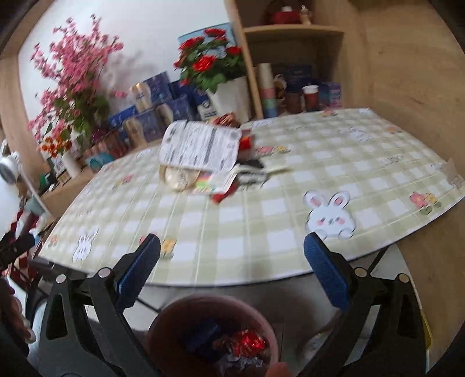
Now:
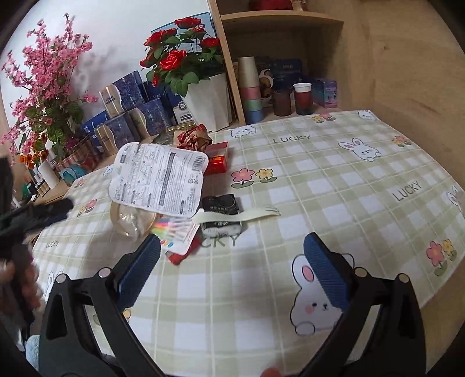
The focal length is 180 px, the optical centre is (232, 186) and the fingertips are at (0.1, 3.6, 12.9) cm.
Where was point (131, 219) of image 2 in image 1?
[179, 175]
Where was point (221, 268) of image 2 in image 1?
[253, 201]
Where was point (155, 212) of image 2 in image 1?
[199, 170]
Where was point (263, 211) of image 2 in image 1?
[282, 167]
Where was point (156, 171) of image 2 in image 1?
[201, 140]
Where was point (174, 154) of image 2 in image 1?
[215, 129]
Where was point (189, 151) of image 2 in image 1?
[227, 128]
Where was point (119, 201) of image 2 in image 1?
[167, 163]
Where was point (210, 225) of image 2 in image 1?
[244, 174]
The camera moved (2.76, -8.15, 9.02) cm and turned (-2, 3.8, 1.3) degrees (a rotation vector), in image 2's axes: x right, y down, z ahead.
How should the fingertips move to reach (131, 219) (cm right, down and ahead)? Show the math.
Same point in image 1: (179, 175)
Lens distortion: too large to triangulate
Estimated depth ~ 24.9 cm
Right of the camera ~ -16.1 cm
Down from the camera ~ 5.3 cm
From the fingertips = (right, down, depth) - fingertips = (-16.1, 5.3, 24.9) - (0.1, 3.6, 12.9) = (-16.2, 1.7, 12.0) cm
Between the fingers? no
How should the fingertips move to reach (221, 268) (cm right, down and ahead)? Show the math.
Same point in image 1: (253, 201)
Lens distortion: too large to triangulate
Estimated depth ~ 19.2 cm
Right of the camera ~ -1.3 cm
Down from the camera ~ 9.5 cm
From the fingertips = (right, down, depth) - fingertips = (-1.3, 9.5, 19.2) - (0.1, 3.6, 12.9) = (-1.4, 5.9, 6.3) cm
Between the fingers? no
